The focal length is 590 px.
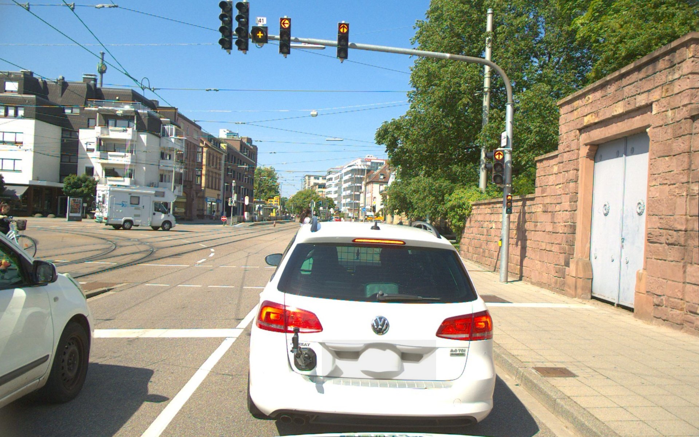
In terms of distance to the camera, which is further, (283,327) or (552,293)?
(552,293)

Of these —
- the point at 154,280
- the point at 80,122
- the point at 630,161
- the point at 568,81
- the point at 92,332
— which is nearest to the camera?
the point at 92,332

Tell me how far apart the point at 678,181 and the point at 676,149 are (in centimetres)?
44

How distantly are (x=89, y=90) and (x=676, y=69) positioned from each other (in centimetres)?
7388

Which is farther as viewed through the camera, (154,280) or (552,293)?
(154,280)

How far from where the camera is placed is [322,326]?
3.66 meters

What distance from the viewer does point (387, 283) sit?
12.2ft

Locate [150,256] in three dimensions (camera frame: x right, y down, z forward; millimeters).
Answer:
(-6814, 1333, 19603)

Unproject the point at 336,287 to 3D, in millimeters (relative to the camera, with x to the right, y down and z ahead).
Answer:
(-116, 433, 3685)

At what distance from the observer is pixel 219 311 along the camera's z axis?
355 inches

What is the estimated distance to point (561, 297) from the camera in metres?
11.5

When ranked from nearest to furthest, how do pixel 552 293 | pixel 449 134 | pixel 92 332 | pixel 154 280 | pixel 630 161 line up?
pixel 92 332, pixel 630 161, pixel 552 293, pixel 154 280, pixel 449 134

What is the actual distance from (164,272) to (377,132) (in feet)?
50.5

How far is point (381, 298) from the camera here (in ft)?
11.8

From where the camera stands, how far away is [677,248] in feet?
27.0

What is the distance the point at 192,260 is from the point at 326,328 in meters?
15.7

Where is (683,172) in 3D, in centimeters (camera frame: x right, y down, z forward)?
(454, -57, 812)

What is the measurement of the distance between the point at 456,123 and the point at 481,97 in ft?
9.58

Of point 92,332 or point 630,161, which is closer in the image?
point 92,332

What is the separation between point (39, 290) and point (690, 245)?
25.5ft

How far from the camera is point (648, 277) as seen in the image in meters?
8.94

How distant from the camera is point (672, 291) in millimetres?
8295

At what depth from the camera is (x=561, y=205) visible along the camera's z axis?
41.2 feet
